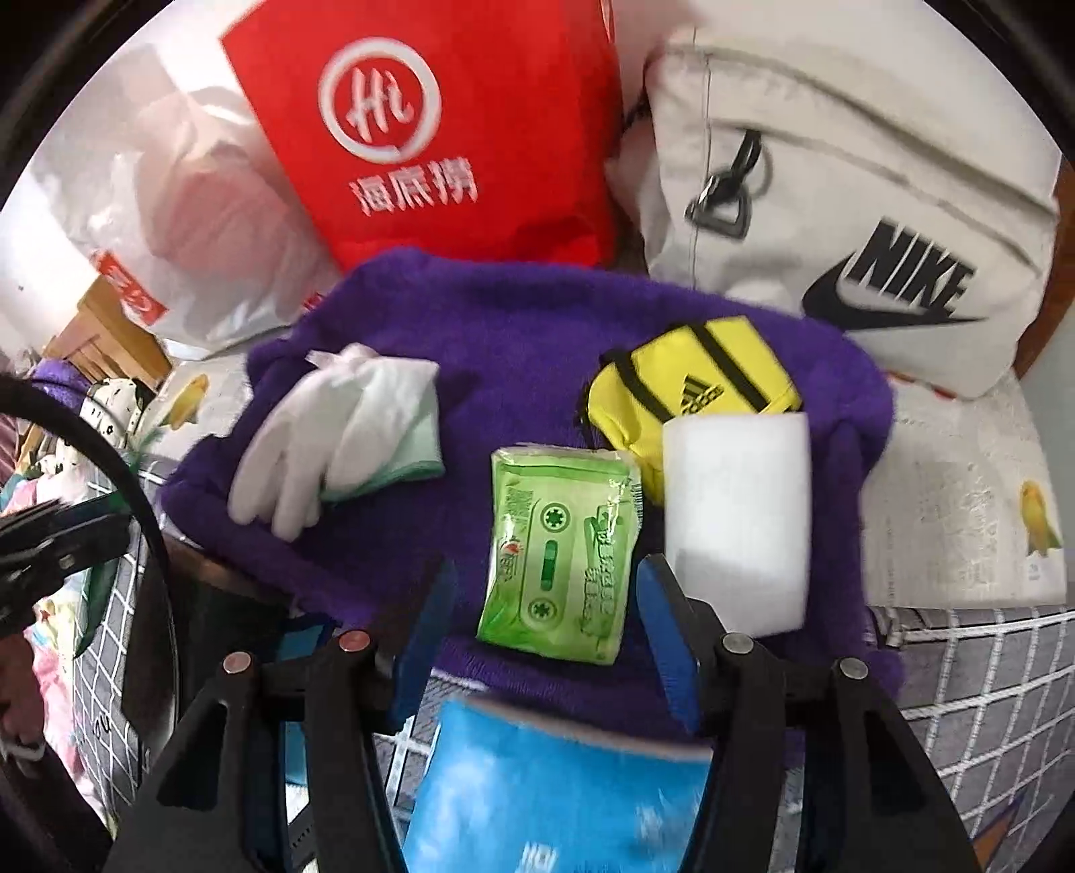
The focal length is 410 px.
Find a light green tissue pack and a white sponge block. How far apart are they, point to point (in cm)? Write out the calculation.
Light green tissue pack: pixel (564, 557), depth ~ 13.7 cm
White sponge block: pixel (735, 516), depth ~ 12.6 cm
Gap in the image plane ~ 5.8 cm
Depth gap = 13.7 - 12.6 = 1.1 cm
Distance = sqrt(gap in the image plane**2 + depth gap**2) = sqrt(5.8**2 + 1.1**2) = 5.9 cm
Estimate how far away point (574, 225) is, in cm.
21.5
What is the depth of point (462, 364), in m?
0.240
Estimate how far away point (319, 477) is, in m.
0.181
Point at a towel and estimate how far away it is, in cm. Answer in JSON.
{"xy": [524, 322], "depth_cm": 24.2}
